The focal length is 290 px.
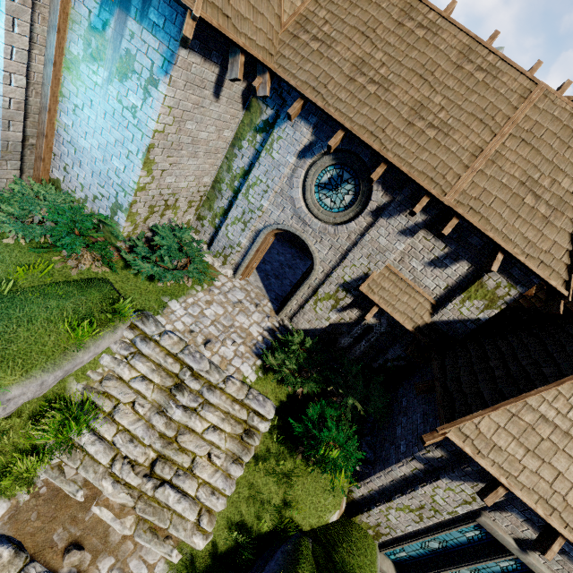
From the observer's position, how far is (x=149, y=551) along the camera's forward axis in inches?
232

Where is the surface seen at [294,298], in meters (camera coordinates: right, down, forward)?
(0.25, 0.40, 9.55)

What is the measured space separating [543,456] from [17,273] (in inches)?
445

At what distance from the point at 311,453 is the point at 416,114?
8804mm

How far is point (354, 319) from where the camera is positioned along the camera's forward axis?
9.23 meters

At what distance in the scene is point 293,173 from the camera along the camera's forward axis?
827cm

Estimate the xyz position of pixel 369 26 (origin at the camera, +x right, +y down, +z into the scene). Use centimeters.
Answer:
(208, -653, 719)

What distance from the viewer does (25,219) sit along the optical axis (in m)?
6.93

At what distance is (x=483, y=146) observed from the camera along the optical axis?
6.82m

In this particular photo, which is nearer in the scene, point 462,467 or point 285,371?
point 462,467

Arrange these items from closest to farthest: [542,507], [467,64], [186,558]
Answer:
[542,507], [186,558], [467,64]

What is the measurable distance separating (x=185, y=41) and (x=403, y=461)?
374 inches

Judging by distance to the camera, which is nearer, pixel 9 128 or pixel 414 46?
pixel 9 128

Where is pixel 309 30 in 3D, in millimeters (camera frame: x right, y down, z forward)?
(575, -6434, 7211)

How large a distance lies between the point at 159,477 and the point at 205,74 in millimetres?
9033

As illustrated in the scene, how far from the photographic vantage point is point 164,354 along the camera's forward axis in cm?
735

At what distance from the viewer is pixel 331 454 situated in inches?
272

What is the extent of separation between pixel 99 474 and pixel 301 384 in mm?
5013

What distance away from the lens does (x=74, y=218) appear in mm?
7090

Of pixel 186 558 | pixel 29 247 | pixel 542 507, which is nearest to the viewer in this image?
pixel 542 507

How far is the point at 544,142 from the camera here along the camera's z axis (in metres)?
6.80

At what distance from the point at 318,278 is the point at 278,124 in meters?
4.54

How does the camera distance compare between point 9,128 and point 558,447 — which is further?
point 9,128
